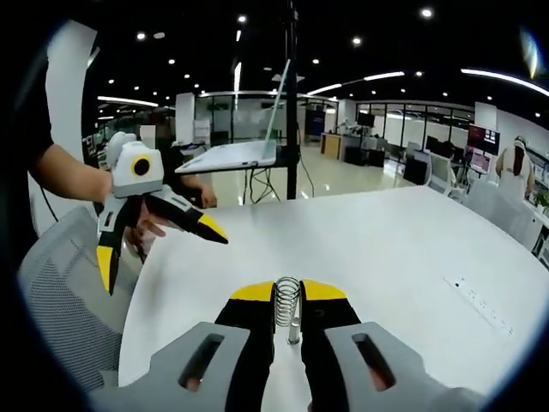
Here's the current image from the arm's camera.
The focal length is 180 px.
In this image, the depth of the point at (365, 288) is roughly 255 mm.
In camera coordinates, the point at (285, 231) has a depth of 422 mm.
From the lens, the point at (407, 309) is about 199 mm away.
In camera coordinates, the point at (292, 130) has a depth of 580 mm.
